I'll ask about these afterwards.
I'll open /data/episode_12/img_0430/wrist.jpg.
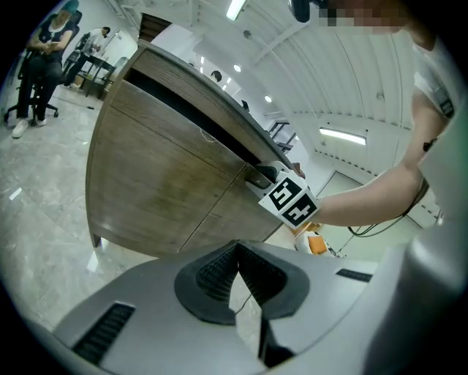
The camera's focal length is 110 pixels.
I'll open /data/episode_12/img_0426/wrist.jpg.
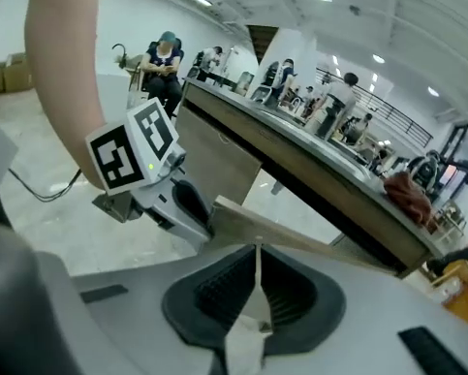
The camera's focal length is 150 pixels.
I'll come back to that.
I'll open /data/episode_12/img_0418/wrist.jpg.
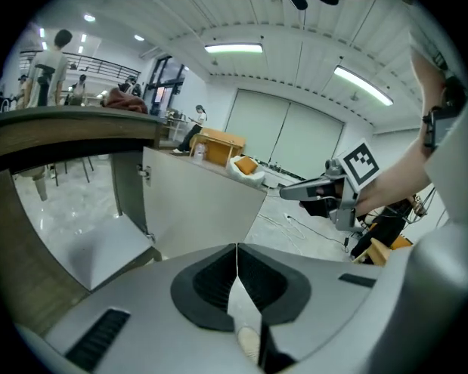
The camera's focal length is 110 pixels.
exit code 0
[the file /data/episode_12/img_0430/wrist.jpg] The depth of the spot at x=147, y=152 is 8.0 inches.
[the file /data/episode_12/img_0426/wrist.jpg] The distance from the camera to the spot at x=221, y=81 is 122.4 inches.
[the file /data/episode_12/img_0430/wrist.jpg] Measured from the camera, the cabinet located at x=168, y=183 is 10.1 inches away.
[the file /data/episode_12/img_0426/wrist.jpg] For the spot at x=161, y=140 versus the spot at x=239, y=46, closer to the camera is the spot at x=161, y=140.
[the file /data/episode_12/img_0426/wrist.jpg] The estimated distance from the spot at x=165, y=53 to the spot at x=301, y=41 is 108.9 inches.
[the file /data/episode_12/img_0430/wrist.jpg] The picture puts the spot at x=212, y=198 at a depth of 12.7 inches.
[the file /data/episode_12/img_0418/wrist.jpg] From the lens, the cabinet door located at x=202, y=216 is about 11.8 inches away.
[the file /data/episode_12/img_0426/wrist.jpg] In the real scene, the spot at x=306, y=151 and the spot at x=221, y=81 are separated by 151.3 inches, point to point.
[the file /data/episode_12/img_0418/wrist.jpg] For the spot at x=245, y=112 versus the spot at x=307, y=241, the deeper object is the spot at x=245, y=112.
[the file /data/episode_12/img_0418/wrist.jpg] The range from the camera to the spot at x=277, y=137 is 125.4 inches.
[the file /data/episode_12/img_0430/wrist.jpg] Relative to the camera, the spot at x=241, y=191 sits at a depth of 13.5 inches.
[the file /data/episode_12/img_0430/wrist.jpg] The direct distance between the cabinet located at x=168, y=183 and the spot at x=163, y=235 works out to 8.4 inches.
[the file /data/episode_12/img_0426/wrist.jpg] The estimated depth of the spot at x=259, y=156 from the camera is 12.5 inches.
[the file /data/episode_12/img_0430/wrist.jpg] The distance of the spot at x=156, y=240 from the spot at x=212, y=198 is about 10.9 inches.
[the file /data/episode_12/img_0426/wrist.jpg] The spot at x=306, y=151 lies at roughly 9.3 inches from the camera.
